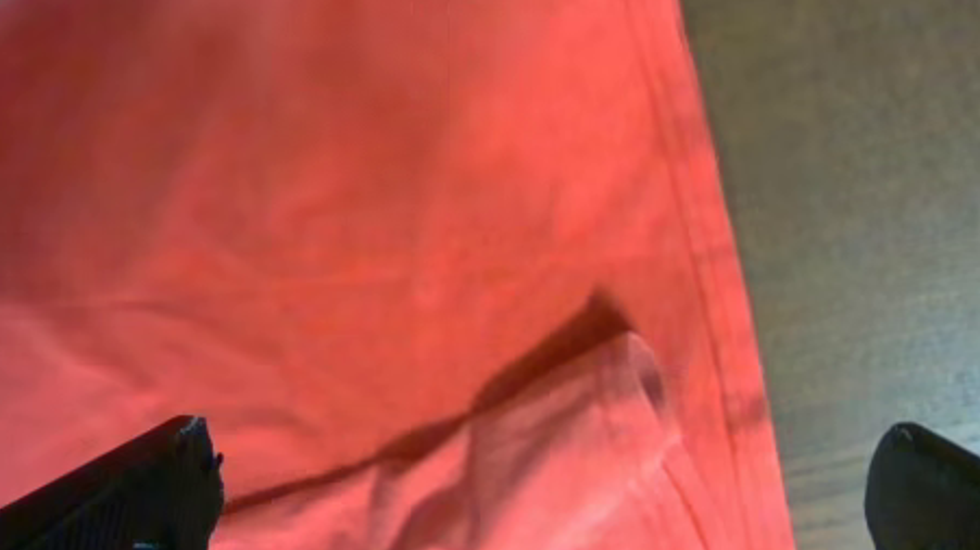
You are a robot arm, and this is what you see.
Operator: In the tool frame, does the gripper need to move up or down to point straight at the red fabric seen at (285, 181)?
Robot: Move the gripper down.
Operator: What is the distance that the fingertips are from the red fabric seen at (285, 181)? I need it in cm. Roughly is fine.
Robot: About 20 cm straight-line.
